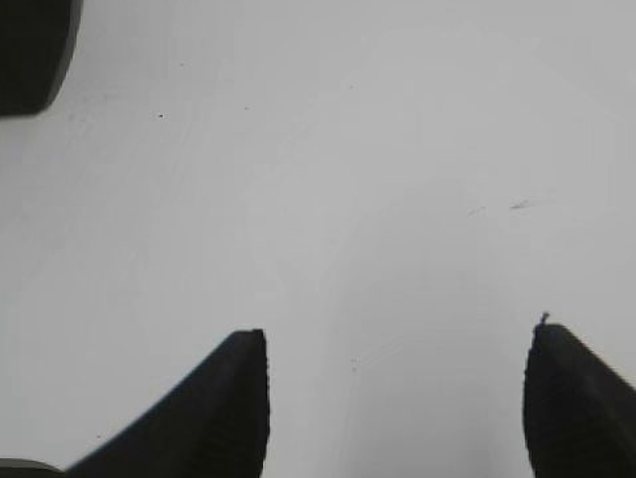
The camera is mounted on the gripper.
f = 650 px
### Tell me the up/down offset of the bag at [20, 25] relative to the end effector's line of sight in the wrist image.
31 millimeters up

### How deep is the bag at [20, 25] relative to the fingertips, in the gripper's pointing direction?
315 millimeters

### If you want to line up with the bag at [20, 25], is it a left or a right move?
Left

